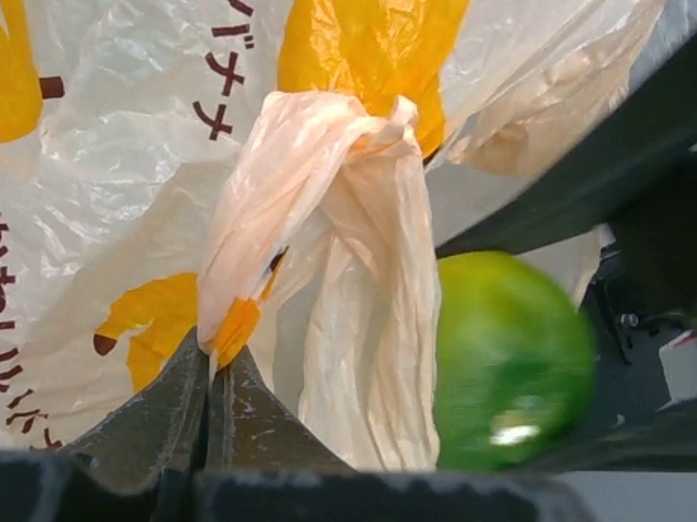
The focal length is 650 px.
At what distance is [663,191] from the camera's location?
0.225m

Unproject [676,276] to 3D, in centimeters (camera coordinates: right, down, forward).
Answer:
(10.4, 0.5, 22.7)

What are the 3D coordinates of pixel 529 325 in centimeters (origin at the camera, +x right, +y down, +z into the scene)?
(5.1, 1.9, 19.9)

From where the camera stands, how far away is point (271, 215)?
0.115 meters

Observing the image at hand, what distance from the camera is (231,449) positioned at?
7.9 centimetres

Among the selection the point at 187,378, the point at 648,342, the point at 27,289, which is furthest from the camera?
the point at 648,342

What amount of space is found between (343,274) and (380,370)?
0.023 m

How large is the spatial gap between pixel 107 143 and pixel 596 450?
157mm

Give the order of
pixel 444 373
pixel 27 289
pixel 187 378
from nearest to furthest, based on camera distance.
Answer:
1. pixel 187 378
2. pixel 27 289
3. pixel 444 373

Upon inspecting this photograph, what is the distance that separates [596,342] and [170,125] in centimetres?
44.8

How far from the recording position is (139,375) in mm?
158

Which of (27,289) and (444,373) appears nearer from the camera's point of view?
(27,289)

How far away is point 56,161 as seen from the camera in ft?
0.481

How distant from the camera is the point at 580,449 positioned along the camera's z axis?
0.196 meters

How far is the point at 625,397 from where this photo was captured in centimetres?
53.4

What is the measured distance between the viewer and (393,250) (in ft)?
0.450

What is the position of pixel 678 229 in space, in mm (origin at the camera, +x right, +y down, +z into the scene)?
(103, -10, 224)

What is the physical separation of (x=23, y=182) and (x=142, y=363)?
0.053m

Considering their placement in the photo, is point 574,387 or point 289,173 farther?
point 574,387

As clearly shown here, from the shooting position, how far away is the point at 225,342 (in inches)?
4.61

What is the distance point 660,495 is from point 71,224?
1.762 feet

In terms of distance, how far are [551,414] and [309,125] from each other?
4.92 inches

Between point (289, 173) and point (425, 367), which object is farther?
point (425, 367)
